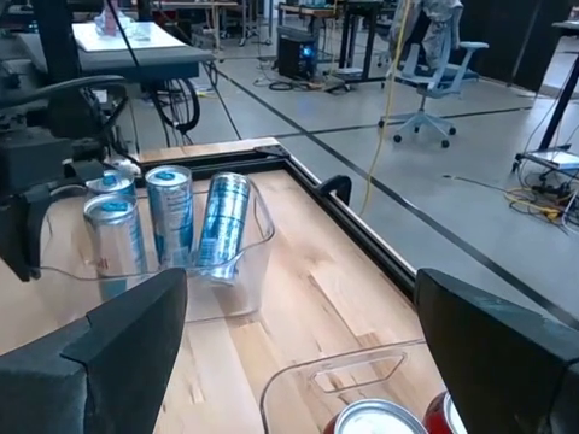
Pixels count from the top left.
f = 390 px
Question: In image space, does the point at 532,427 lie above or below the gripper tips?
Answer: below

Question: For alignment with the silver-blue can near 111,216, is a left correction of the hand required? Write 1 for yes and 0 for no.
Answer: 1

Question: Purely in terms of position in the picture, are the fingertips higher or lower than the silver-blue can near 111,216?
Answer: lower

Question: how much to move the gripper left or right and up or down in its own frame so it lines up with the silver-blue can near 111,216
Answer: left: 0.156 m, then down: 0.073 m

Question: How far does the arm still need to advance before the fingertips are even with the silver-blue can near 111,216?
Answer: about 0.254 m

